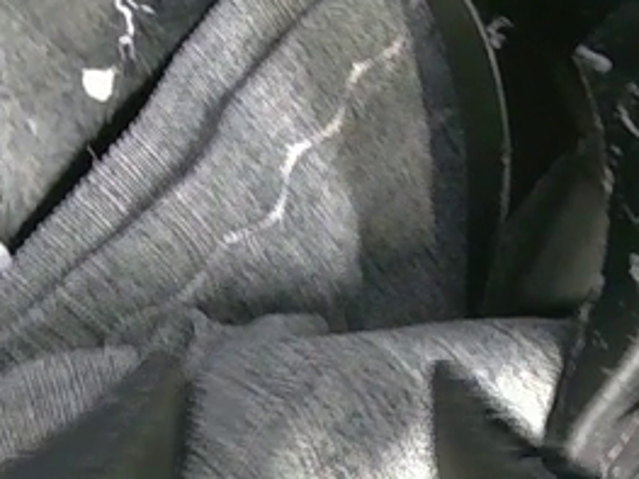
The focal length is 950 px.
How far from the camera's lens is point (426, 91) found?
20.0 centimetres

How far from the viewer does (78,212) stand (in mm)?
163

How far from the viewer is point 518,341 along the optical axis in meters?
0.179

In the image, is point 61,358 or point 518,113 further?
point 518,113

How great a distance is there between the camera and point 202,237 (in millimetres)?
176

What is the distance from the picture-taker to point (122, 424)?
11.0cm

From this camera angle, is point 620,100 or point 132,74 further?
point 132,74

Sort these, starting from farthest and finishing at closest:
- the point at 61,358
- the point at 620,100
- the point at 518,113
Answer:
1. the point at 518,113
2. the point at 61,358
3. the point at 620,100

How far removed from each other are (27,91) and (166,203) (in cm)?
3.1

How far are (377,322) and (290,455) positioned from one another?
0.055 meters

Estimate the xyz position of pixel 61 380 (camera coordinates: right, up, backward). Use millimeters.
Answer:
(-41, -22, -150)

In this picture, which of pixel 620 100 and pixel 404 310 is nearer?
pixel 620 100

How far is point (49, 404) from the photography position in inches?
5.79

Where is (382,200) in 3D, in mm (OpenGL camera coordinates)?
(13, 8, -200)

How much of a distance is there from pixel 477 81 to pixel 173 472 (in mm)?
92

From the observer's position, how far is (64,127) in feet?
0.523

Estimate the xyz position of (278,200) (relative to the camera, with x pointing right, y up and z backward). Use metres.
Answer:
(-0.008, 0.007, -0.184)

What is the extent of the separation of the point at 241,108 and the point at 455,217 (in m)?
0.057

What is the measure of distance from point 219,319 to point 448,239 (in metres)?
0.058

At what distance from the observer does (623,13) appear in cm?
13.3

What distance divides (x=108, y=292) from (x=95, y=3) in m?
0.049

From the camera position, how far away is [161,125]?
0.170m

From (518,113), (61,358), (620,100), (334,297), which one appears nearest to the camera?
(620,100)
